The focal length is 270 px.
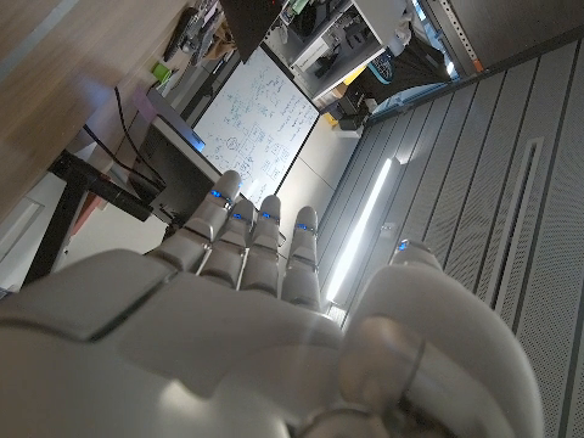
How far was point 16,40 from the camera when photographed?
253mm

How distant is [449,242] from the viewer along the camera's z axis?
62.88 inches

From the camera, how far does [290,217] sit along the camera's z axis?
8.631 feet

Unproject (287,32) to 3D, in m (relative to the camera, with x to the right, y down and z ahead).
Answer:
(-0.027, -1.475, 2.355)

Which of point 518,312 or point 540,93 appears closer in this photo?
point 518,312

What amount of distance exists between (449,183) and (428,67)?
3.301ft

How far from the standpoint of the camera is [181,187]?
0.686 m

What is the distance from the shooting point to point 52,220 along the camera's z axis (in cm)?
52.7

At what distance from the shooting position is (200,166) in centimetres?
59.1

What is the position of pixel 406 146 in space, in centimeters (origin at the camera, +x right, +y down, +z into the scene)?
(106.0, -61.2, 240.7)

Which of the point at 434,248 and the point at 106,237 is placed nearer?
the point at 434,248

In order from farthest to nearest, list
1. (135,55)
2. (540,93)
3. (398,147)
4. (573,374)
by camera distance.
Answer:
(398,147) → (540,93) → (573,374) → (135,55)

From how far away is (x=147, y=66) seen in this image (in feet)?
2.324

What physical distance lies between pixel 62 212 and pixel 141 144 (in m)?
0.197

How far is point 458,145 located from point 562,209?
878 millimetres

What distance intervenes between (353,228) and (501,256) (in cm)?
119.4

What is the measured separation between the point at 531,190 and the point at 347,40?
159.8cm

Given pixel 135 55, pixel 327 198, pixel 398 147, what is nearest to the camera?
pixel 135 55

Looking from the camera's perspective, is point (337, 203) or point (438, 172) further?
point (337, 203)

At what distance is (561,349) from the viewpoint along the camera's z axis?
976mm

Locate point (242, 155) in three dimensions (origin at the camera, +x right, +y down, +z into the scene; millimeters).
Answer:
(-380, -464, 2182)

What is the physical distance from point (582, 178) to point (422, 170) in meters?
0.961

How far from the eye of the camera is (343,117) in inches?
104.59
